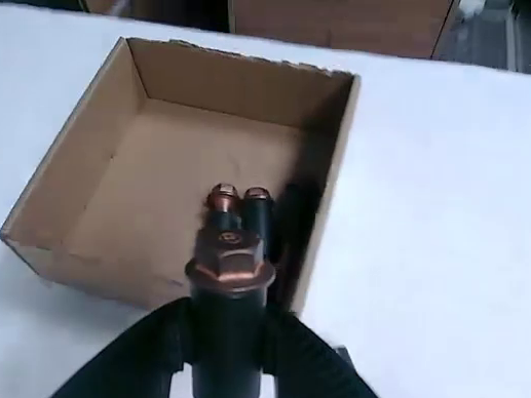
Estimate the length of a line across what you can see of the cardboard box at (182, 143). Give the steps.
Actual size ≈ 16.4 cm
Opposite edges: (144, 307), (205, 49)
Apparent size = √((205 − 144)² + (307 − 49)²) = 265 px
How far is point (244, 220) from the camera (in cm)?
26.7
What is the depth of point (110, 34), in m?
0.383
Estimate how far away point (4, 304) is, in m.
0.266
